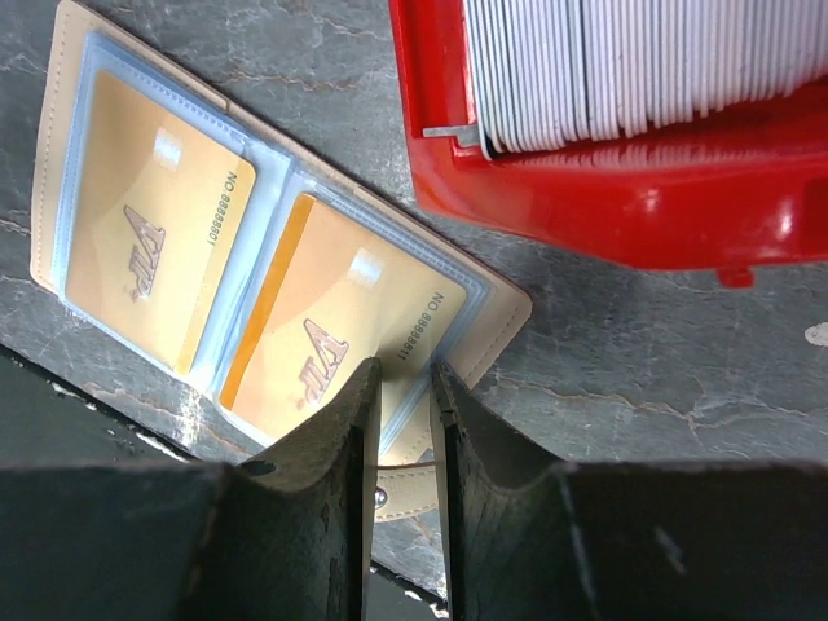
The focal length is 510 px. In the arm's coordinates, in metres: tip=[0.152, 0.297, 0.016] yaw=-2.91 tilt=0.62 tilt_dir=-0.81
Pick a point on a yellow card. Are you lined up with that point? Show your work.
Yellow card: pixel (164, 193)
Where the gripper would land if lowered straight down: (412, 361)
Offset right in the image ≈ -0.080 m
Offset up in the image ≈ 0.049 m
Image right, in the arm's axes = (cos(yaw), sin(yaw)) = (cos(-2.91), sin(-2.91)) = (-0.973, -0.230)
Image up, in the arm's axes = (-sin(yaw), cos(yaw)) = (0.230, -0.973)
Move = offset right * image right + offset up * image up = -0.080 * (-0.973, -0.230) + 0.049 * (0.230, -0.973) = (0.089, -0.029) m
Target = tip + move = (0.152, 0.297) + (0.089, -0.029) = (0.241, 0.268) m
Length of the move = sqrt(0.089^2 + (-0.029)^2) = 0.094 m
Lined up (within 0.02 m)? 0.094 >= 0.02, so no
